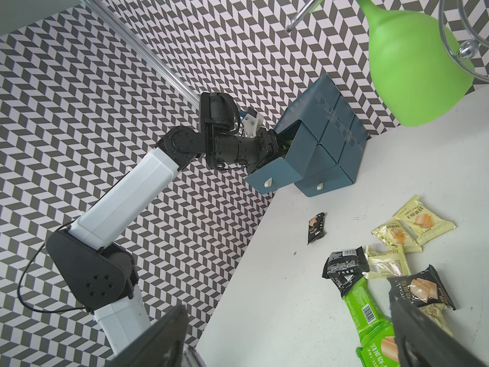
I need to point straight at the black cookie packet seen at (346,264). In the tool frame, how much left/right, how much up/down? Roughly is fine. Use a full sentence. To line the gripper up with the black cookie packet seen at (346,264) in its own frame, it should move 5 inches right and 7 inches down.
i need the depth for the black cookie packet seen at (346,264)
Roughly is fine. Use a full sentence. Relative to the camera, the black cookie packet seen at (346,264) sits at a depth of 14 inches.
